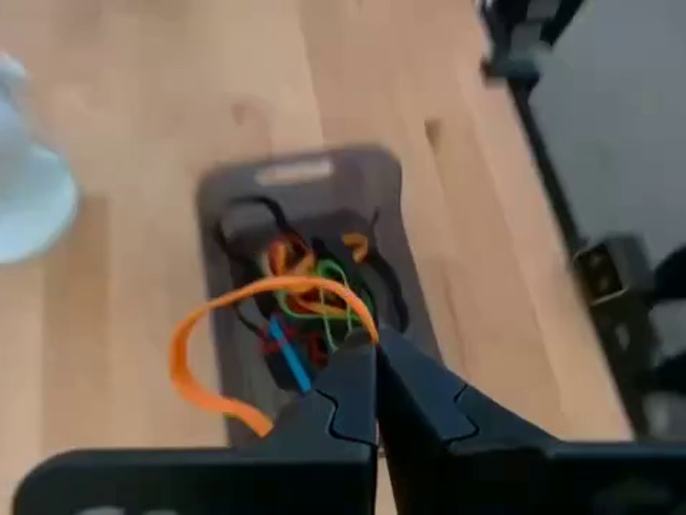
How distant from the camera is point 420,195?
0.41m

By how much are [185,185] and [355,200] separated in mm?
143

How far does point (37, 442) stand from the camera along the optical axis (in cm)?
30.1

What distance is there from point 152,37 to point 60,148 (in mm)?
139

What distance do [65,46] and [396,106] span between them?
0.31m

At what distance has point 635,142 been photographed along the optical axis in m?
1.53

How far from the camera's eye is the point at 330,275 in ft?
1.07

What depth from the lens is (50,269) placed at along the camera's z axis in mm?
344

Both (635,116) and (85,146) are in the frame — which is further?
(635,116)

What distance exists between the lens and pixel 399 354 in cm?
9.0

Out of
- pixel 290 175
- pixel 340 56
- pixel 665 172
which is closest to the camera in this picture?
pixel 290 175

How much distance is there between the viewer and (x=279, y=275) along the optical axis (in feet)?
1.07

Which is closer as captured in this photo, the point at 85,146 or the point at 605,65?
the point at 85,146

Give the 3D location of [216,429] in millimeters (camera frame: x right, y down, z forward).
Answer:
(-89, 120, 318)

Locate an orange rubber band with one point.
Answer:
(207, 344)

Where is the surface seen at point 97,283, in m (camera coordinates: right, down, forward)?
(-0.187, 0.020, 0.344)

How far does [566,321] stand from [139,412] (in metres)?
0.33

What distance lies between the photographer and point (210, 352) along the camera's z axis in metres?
0.34
